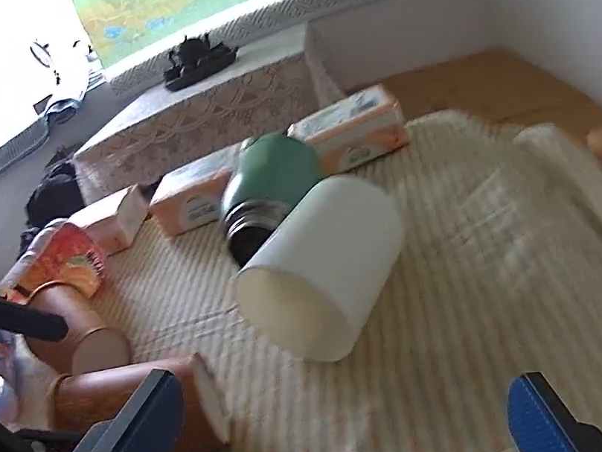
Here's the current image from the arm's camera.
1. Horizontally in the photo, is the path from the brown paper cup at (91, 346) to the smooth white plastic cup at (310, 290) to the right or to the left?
right
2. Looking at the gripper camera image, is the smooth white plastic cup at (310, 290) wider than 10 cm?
No.
